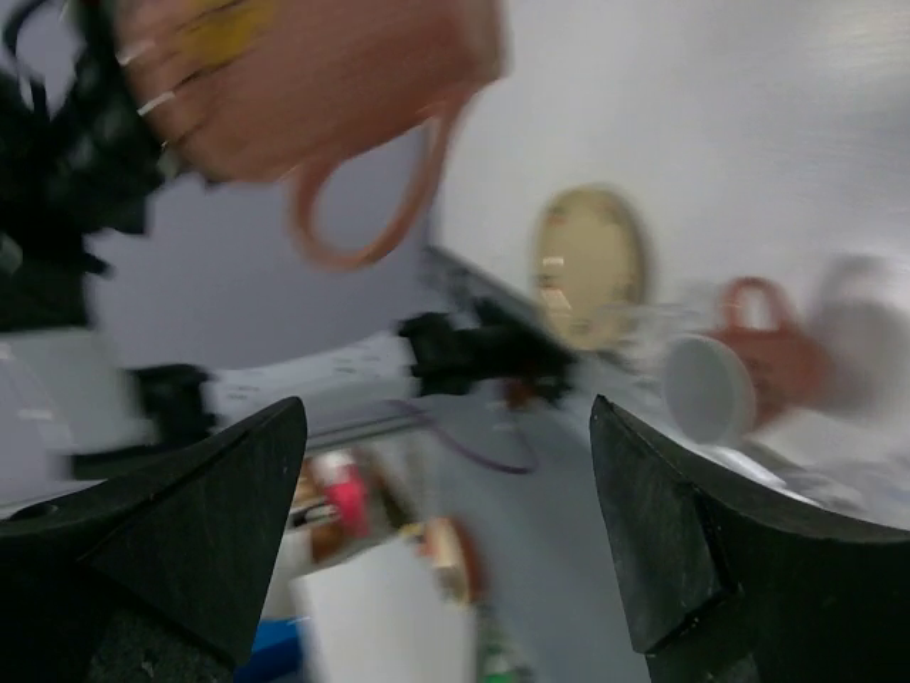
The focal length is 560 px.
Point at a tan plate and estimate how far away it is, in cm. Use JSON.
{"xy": [590, 263], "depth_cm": 52.7}
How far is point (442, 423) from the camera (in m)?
0.920
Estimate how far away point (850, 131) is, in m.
0.312
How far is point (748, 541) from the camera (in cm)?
6.4
